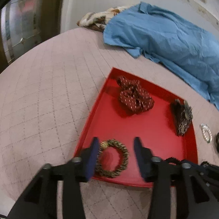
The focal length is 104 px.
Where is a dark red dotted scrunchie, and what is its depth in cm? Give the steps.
Pixel: (134, 97)
Endpoints: (118, 77), (145, 111)
Size in pixels = sqrt((145 - 118)^2 + (111 - 77)^2) = 43 px
Actual size ≈ 9.1 cm
Distance from the camera = focal length * actual size / size in pixels = 104 * 9.1 / 43 = 22.0 cm
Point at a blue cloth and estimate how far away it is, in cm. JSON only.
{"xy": [176, 45], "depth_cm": 36.1}
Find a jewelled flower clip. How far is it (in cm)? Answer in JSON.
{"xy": [182, 114], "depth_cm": 20.7}
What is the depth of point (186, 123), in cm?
21.0
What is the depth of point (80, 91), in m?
0.21
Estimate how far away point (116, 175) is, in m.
0.13
